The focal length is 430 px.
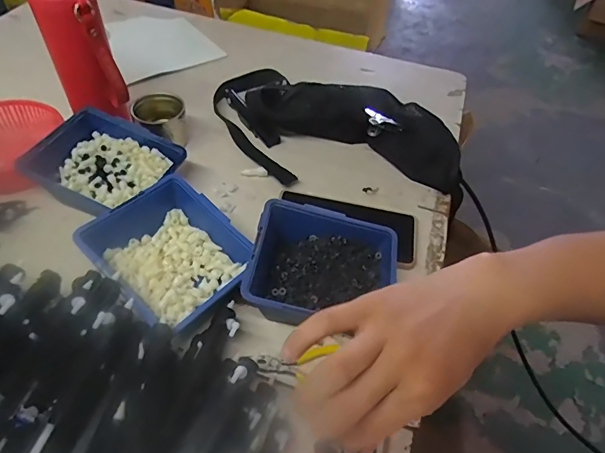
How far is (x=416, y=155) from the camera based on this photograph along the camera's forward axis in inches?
21.20

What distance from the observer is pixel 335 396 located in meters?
0.212

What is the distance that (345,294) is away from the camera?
0.419 m

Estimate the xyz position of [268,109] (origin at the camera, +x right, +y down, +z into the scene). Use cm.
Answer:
(-4.6, -15.5, 56.8)

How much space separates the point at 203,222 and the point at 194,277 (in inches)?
2.29

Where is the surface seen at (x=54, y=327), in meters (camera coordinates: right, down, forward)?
(-0.194, 0.079, 0.334)

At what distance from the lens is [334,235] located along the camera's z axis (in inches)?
17.48

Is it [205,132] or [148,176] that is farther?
[205,132]

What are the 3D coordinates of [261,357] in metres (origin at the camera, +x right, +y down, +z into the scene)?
(-0.038, 0.120, 0.392)

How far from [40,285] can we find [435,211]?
1.391ft

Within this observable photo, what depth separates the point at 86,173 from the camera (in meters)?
0.476

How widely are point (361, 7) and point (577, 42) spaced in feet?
6.023

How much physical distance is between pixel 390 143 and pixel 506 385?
874 millimetres

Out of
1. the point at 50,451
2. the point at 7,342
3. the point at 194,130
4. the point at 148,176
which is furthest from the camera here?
the point at 194,130

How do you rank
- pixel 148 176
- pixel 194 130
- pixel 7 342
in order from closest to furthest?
pixel 7 342 < pixel 148 176 < pixel 194 130

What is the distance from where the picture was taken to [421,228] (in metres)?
0.504

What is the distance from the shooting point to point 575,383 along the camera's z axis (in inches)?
45.30

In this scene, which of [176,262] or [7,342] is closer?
[7,342]

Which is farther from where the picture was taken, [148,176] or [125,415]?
[148,176]

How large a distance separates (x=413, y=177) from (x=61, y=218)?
0.420m

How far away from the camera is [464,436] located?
1.066 m

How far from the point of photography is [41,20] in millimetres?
447

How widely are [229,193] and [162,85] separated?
0.805 ft
